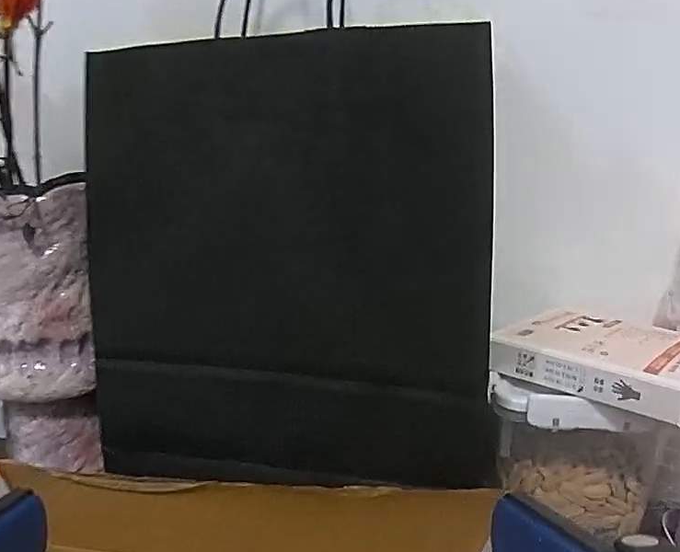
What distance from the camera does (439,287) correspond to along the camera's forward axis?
0.359 metres

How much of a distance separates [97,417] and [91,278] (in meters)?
0.116

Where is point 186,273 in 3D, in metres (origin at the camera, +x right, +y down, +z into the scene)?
(-0.091, -0.002, 0.401)

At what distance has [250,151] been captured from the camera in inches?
14.84

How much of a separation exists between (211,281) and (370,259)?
97 mm

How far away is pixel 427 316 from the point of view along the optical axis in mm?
365

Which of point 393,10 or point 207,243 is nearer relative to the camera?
point 207,243

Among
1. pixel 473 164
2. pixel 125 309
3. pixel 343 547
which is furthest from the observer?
pixel 125 309

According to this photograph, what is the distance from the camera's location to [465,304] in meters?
0.356

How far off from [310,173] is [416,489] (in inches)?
7.28

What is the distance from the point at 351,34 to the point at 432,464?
0.794 feet

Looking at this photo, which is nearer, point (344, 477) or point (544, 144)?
point (344, 477)

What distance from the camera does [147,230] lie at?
40.2 centimetres

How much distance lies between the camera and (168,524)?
15.32 inches

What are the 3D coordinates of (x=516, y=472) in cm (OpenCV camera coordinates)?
(10.9, 11.7, 39.3)

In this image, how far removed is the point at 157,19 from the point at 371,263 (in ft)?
0.865

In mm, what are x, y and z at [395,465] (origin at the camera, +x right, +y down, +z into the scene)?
(33, 109, 388)

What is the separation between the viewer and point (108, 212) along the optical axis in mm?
405

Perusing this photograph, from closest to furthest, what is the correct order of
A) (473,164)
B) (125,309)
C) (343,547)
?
(473,164) → (343,547) → (125,309)

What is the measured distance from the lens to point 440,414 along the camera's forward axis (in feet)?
1.226

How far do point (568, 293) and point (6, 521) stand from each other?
42.1 cm

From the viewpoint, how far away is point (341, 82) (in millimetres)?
354

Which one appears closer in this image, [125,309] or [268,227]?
[268,227]
